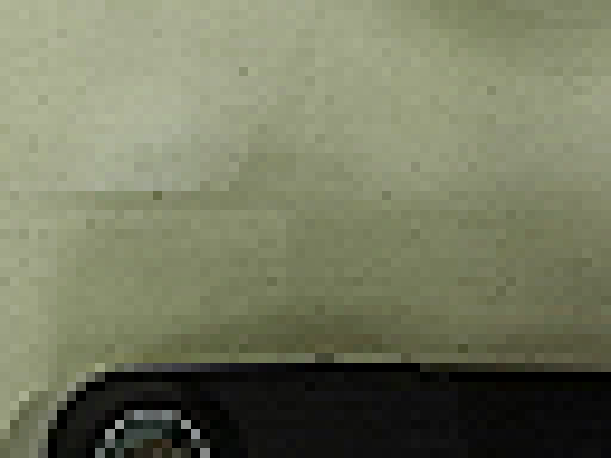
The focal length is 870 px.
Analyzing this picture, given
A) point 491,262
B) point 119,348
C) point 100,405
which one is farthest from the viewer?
point 491,262

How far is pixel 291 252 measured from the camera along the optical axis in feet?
2.678

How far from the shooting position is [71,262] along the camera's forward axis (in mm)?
756

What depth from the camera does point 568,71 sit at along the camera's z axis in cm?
99.9

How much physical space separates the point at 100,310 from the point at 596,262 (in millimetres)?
512

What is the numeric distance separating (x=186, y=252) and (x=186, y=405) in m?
0.348

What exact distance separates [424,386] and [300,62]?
49.1 centimetres

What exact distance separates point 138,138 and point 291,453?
441 millimetres

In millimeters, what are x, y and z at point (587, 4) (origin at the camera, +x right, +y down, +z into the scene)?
(332, -264, 1044)

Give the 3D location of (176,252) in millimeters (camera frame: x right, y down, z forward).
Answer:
(-116, 22, 784)

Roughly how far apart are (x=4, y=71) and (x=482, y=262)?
0.492 metres

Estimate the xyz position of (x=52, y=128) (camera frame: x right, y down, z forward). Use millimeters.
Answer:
(-231, -91, 800)

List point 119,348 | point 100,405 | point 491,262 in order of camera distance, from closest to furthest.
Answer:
1. point 100,405
2. point 119,348
3. point 491,262

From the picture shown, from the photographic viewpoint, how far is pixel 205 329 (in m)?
0.763

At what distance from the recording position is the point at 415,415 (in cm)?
48.3

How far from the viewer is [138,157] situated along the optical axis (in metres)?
0.811

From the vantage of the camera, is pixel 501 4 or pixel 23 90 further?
pixel 501 4

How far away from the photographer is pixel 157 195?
801 millimetres

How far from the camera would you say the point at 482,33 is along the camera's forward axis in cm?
98.2

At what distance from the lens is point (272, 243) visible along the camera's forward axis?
2.674 ft

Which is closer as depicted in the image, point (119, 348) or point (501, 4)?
point (119, 348)

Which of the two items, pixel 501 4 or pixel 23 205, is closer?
pixel 23 205

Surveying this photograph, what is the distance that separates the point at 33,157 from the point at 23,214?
5.6 cm
